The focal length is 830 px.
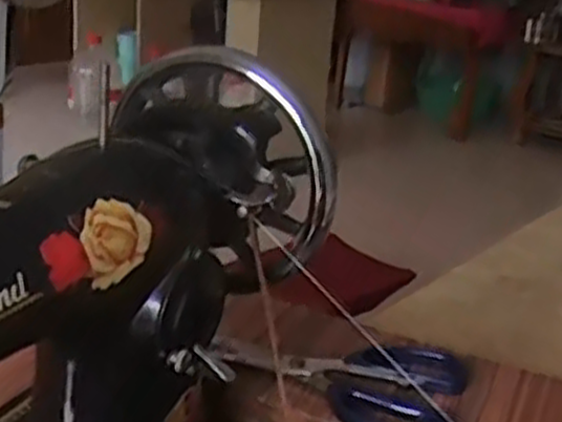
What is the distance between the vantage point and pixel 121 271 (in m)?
0.342

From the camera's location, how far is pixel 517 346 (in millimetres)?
1156

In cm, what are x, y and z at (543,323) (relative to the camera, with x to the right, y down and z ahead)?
(37.0, 15.9, 116.2)

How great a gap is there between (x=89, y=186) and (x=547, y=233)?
4.441 feet

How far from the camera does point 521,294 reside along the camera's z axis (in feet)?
3.999

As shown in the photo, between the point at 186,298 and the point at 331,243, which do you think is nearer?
the point at 186,298

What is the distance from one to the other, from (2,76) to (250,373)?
1.646 meters

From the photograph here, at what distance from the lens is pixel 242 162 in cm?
41.4

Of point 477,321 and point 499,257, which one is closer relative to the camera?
point 477,321

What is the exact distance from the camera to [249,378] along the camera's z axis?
553 millimetres

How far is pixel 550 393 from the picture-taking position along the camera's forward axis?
0.551m

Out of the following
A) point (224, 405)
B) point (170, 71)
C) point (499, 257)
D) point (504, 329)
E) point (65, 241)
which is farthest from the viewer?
point (499, 257)

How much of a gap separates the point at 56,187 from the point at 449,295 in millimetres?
948

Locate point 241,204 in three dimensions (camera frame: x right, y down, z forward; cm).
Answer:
(-1.9, -0.3, 40.4)

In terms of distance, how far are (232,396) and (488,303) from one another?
0.721 m

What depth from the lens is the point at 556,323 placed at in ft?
3.816

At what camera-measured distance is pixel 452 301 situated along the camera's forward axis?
120.0 cm

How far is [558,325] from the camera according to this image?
3.805 ft

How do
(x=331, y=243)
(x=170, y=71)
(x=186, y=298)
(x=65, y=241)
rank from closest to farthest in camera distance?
(x=65, y=241) → (x=186, y=298) → (x=170, y=71) → (x=331, y=243)

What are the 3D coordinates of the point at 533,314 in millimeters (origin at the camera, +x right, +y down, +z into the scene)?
(358, 147, 1172)

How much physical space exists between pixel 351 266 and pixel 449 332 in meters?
0.688

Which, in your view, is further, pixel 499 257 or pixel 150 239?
pixel 499 257

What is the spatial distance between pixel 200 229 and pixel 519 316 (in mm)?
867
